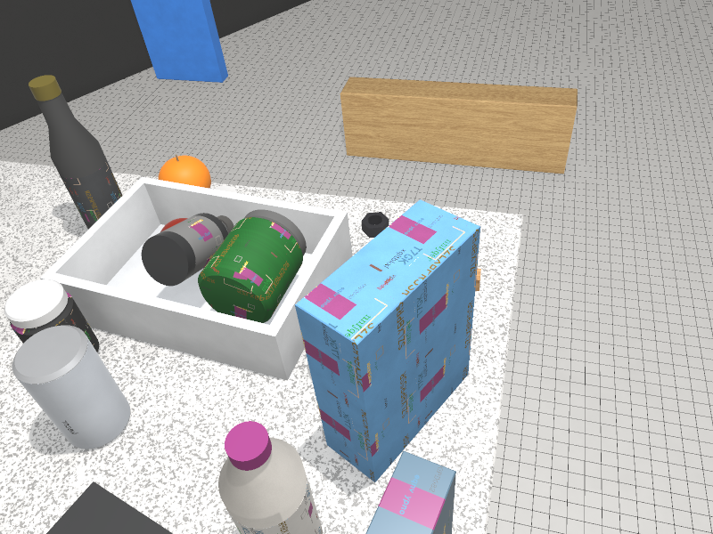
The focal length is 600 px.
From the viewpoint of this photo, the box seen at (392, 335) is 44.3 centimeters away.
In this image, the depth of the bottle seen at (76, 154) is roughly 72.9 centimeters.
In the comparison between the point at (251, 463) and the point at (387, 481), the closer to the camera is the point at (251, 463).
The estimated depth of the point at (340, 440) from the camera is 54.5 centimeters.
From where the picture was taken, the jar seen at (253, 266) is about 61.8 centimeters away.
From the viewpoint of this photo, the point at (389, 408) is 50.1 centimeters away.
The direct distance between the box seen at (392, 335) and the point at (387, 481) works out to 18.2 centimeters.
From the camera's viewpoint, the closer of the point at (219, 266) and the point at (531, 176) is the point at (219, 266).
